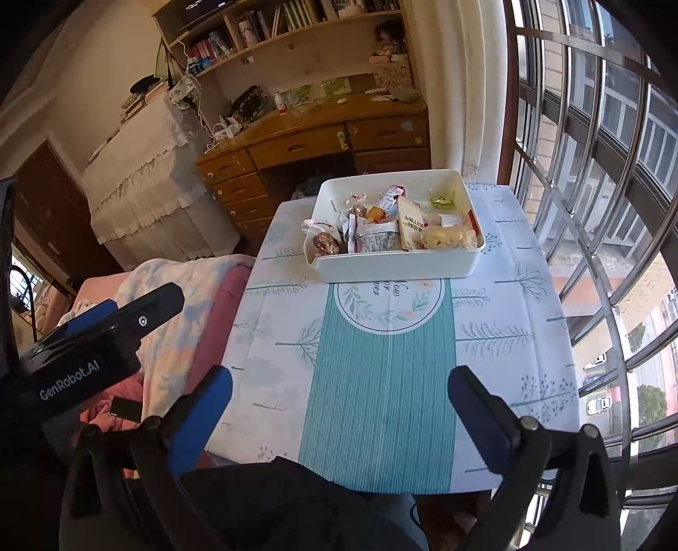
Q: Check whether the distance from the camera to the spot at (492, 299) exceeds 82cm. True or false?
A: False
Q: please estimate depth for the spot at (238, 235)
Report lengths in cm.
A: About 162.0cm
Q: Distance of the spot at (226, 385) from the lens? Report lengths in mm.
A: About 107mm
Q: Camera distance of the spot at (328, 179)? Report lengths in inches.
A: About 58.3in
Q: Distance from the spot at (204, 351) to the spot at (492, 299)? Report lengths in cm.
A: About 75.3cm
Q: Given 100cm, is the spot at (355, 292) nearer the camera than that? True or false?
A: True
